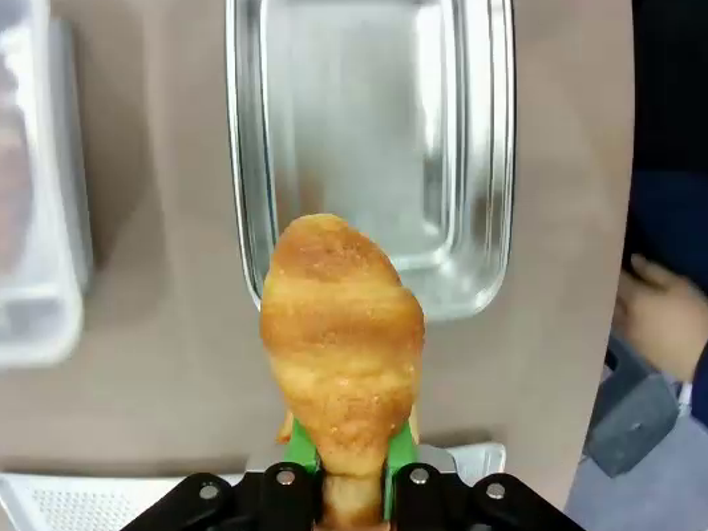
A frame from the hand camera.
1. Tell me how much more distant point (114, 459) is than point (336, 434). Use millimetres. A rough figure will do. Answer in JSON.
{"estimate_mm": 185}
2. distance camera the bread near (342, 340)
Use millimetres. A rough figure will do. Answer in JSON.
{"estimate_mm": 111}
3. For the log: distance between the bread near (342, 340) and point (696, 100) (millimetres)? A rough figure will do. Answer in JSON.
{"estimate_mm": 311}
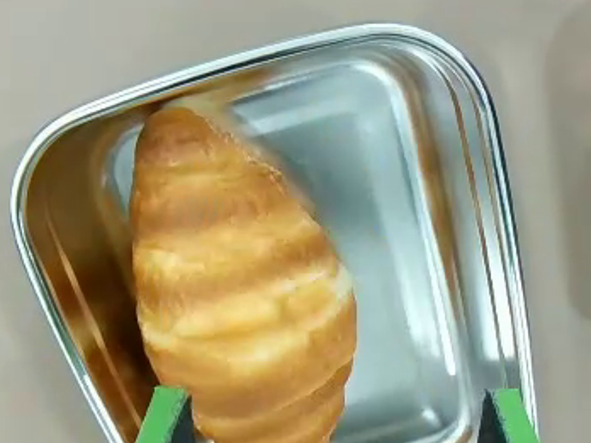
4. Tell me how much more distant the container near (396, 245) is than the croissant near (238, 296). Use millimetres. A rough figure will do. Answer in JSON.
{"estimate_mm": 41}
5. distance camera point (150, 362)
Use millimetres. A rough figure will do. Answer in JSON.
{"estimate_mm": 189}
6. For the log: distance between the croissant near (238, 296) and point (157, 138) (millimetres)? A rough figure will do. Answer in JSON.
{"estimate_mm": 52}
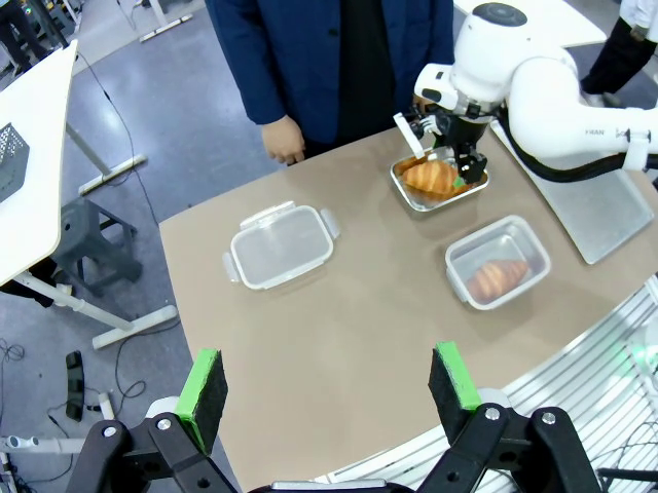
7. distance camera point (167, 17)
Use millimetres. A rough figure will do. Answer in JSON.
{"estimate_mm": 2715}
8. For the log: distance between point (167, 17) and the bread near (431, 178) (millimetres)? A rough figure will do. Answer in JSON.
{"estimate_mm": 3329}
